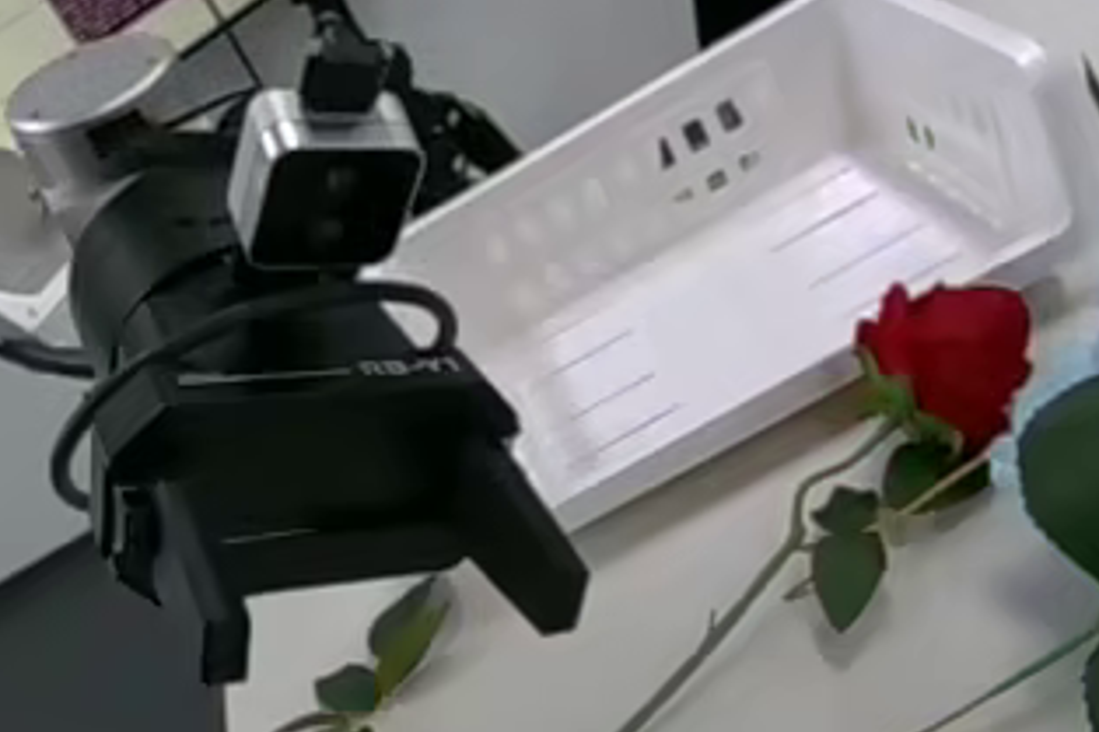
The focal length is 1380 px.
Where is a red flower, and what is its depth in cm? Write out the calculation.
Position in the image: (971, 366)
Edge pixels: (873, 371), (1030, 371)
Size in the image = 1030 − 873 = 157 px
True size ≈ 7.0 cm
Depth = focal length × true size ÷ size in the image = 1380 × 7.0 ÷ 157 = 61.5 cm
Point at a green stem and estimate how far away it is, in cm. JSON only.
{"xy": [712, 639], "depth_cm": 65.2}
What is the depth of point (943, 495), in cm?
63.8
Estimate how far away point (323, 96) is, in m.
0.316
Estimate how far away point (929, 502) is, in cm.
63.3
